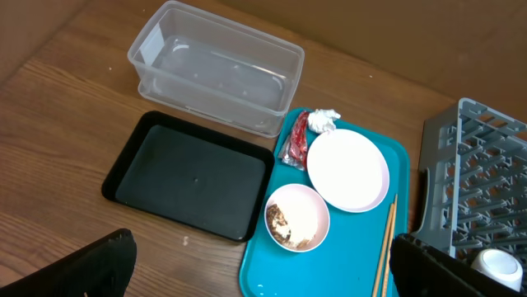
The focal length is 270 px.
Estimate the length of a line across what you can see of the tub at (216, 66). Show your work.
True span ≈ 21.3 cm
Edge pixels: (196, 115), (229, 20)
Span in the image = √((229 - 196)² + (115 - 20)²) = 101 px
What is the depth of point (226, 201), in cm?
51.0
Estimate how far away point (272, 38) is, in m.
0.57
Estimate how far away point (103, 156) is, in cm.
50.4
